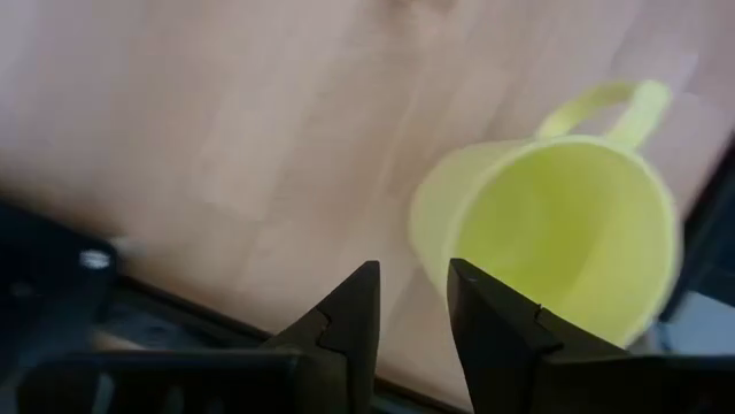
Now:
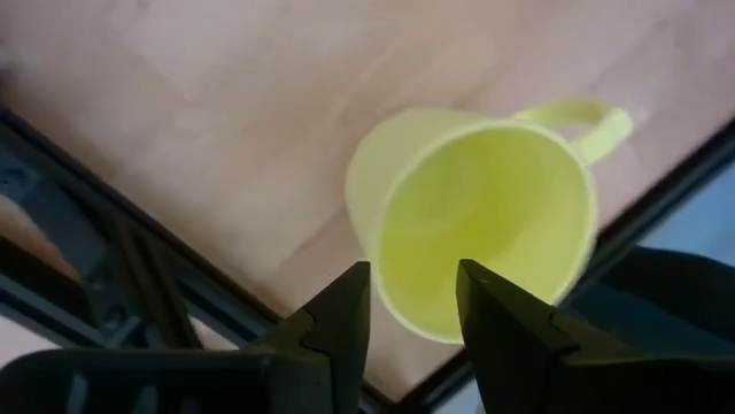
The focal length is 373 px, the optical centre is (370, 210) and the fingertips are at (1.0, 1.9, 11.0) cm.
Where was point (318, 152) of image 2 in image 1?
[380, 223]
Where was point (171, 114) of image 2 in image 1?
[253, 235]
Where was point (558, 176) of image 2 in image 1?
[613, 176]
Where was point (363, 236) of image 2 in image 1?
[438, 284]
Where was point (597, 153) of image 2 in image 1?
[642, 130]
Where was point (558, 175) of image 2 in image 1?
[613, 175]
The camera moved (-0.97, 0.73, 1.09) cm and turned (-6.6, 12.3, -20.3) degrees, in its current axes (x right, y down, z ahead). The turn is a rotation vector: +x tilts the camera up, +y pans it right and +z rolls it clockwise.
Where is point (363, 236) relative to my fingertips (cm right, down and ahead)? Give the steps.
Same point in image 1: (438, 284)
Lens distortion: small
Without the rotation = (438, 284) rotated by (6.6, -12.3, 20.3) degrees = (337, 245)
Parallax in x = 337 - 363 = -26 px
Pixels from centre = 337 - 370 = -33 px
Depth = (focal length * move right - pixels from centre * move ahead) / parallax = (373 * (-0.97) - (-33) * 1.09) / (-26) = (-361.81 - (-35.97)) / (-26) = -325.84 / (-26) = 12.5 cm
Right of the camera = (x - centre x) * depth / focal length = (363 - 370) * 12.5 / 373 = -0.2 cm
Down from the camera = (y - centre y) * depth / focal length = (236 - 210) * 12.5 / 373 = 0.9 cm
From the fingertips = (right, down, depth) - fingertips = (-0.2, 0.9, 12.5) - (1.0, 1.9, 11.0) = (-1.2, -1.0, 1.5) cm
Would closing now pinch that exact spot? no
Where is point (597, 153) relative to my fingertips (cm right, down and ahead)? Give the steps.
Same point in image 1: (642, 130)
Lens distortion: small
Without the rotation = (642, 130) rotated by (6.6, -12.3, 20.3) degrees = (555, 174)
Parallax in x = 555 - 597 = -42 px
Pixels from centre = 555 - 370 = 185 px
Depth = (focal length * move right - pixels from centre * move ahead) / parallax = (373 * (-0.97) - 185 * 1.09) / (-42) = (-361.81 - 201.65) / (-42) = -563.46 / (-42) = 13.4 cm
Right of the camera = (x - centre x) * depth / focal length = (597 - 370) * 13.4 / 373 = 8.2 cm
Down from the camera = (y - centre y) * depth / focal length = (153 - 210) * 13.4 / 373 = -2.0 cm
From the fingertips = (right, down, depth) - fingertips = (8.2, -2.0, 13.4) - (1.0, 1.9, 11.0) = (7.2, -3.9, 2.4) cm
Would closing now pinch that exact spot? no
